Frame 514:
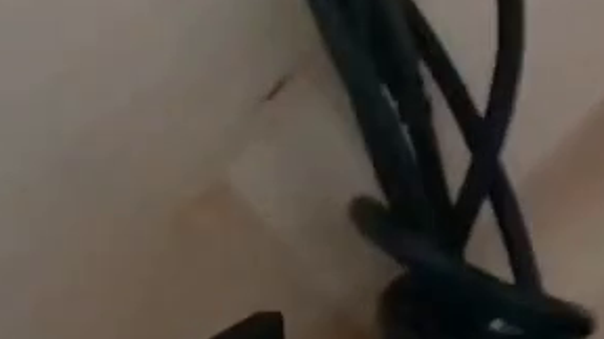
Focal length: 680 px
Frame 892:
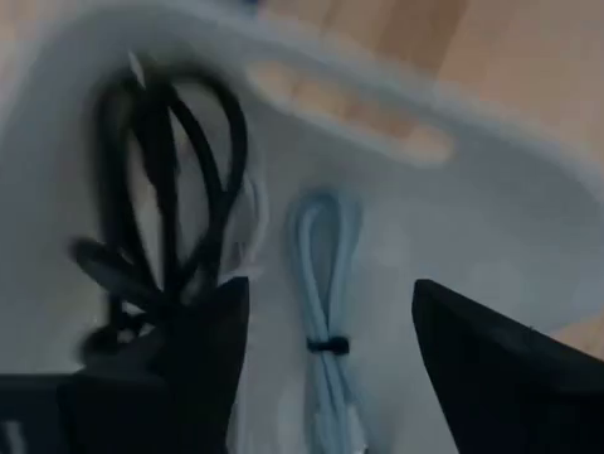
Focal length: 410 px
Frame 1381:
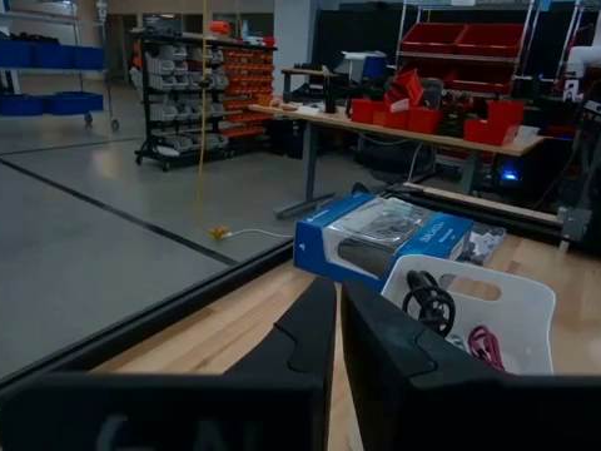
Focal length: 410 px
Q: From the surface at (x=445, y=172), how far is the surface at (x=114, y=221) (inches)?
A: 104.4
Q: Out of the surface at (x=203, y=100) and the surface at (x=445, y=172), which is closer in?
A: surface at (x=445, y=172)
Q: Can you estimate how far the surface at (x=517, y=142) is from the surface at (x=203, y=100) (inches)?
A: 113.8
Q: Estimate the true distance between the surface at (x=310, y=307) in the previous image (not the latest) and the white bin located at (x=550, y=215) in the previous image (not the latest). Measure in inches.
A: 4.0
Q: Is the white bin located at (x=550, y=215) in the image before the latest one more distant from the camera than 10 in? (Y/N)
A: N
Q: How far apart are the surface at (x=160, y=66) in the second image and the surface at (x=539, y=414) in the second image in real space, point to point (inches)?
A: 5.6
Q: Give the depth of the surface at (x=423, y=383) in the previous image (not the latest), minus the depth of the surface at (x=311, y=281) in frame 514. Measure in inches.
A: 0.9
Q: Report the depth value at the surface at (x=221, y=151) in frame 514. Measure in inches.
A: 5.3
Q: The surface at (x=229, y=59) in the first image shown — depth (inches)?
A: 5.4
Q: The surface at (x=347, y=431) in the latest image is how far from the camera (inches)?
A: 11.5
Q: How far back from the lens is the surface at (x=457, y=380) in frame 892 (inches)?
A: 3.3
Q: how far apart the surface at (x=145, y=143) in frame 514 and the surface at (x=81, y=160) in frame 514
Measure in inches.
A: 0.5
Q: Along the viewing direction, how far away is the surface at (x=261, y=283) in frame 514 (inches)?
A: 5.2
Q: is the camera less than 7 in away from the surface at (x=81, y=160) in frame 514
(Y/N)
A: Y
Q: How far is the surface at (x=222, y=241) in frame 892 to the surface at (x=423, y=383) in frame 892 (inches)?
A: 3.7
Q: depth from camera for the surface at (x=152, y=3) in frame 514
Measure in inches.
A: 5.3
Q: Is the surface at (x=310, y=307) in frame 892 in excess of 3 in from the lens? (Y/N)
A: Y
